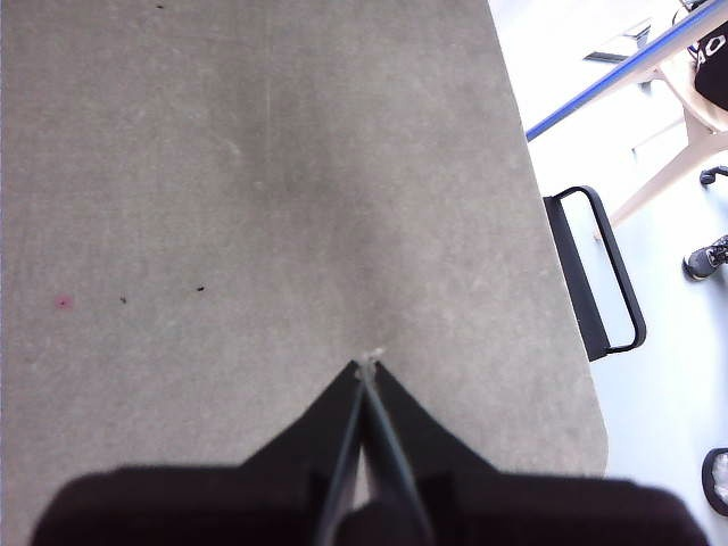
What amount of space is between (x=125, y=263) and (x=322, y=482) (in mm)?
347

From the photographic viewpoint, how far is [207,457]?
362 mm

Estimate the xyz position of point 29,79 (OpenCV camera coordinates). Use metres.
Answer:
(-0.249, -0.140, 0.372)

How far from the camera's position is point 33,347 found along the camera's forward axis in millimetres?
333

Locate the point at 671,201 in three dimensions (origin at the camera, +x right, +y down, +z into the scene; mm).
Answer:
(1210, -283, 2091)

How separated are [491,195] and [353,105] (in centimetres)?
17.1

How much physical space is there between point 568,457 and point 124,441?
39.2 centimetres

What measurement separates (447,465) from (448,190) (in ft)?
1.493

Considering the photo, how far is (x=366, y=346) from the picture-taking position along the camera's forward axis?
1.433 ft

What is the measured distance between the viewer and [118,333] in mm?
357

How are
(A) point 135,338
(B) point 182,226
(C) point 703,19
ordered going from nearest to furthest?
(A) point 135,338 → (B) point 182,226 → (C) point 703,19

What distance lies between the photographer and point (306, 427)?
0.302 ft

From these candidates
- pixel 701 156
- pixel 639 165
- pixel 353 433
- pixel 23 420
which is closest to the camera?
pixel 353 433

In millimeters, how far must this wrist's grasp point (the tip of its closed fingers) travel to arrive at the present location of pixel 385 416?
36

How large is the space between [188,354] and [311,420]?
0.306 m

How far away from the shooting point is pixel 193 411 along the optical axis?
36.5 cm

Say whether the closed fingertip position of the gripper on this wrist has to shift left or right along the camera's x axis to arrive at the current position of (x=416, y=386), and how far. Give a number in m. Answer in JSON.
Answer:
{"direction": "right", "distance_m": 0.038}

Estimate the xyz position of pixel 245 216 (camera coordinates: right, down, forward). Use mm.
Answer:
(-104, -45, 418)

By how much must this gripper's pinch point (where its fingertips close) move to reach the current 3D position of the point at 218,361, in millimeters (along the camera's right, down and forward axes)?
(-114, 41, 247)

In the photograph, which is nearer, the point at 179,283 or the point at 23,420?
the point at 23,420

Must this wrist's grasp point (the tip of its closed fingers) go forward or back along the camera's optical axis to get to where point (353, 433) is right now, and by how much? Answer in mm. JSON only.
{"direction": "back", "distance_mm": 35}

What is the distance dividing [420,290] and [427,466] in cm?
39.5

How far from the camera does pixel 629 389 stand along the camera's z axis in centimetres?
171.2

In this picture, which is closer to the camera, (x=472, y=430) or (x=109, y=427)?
(x=109, y=427)

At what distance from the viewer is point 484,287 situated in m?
0.506

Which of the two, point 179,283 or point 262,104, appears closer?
point 179,283

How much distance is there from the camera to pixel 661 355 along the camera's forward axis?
1.822 metres
